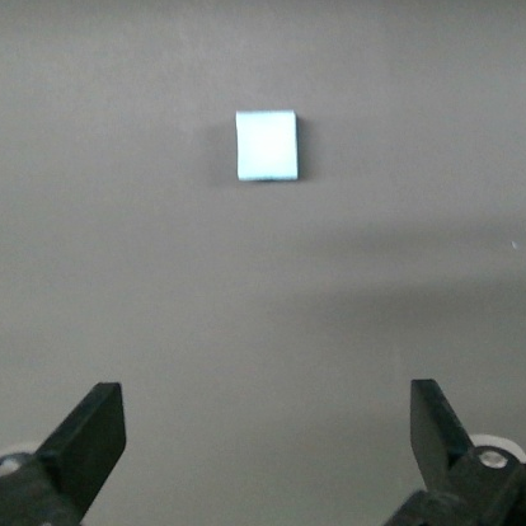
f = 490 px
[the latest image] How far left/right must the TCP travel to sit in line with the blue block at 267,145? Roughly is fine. 1 in left
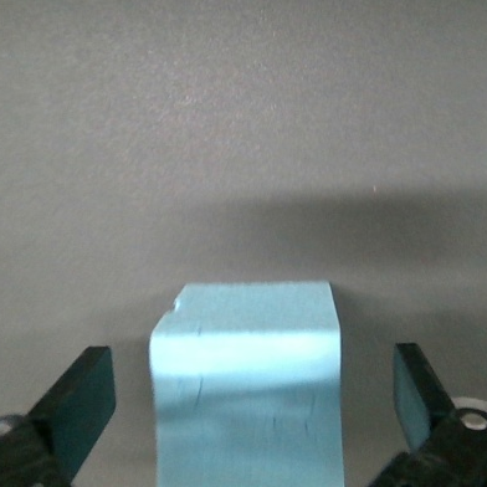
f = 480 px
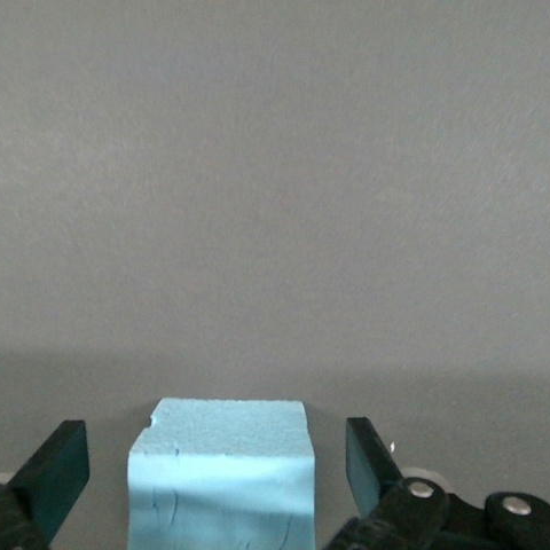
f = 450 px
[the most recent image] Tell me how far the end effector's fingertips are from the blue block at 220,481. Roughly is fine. ~1 in
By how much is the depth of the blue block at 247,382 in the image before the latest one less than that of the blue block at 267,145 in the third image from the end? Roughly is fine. 14 in
